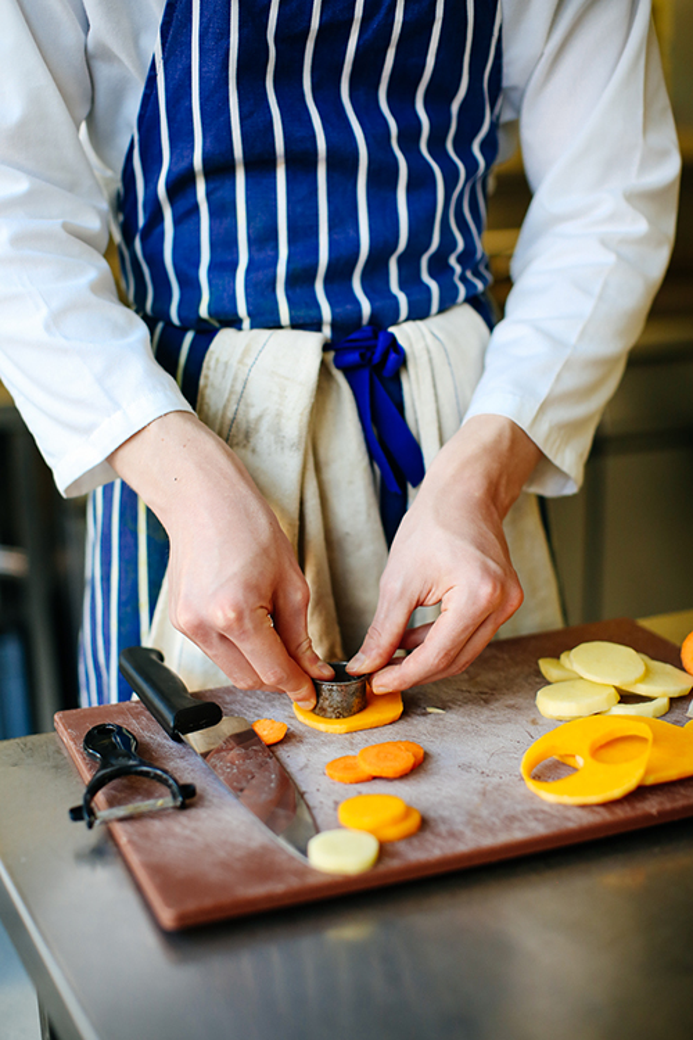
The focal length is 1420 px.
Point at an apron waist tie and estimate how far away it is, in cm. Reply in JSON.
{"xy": [383, 416], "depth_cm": 130.9}
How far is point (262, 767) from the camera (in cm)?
103.6
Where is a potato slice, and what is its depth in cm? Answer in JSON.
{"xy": [575, 699], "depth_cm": 111.8}
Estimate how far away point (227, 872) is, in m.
0.924
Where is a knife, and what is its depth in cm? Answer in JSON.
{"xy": [222, 746], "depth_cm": 106.8}
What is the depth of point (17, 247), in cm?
114.9
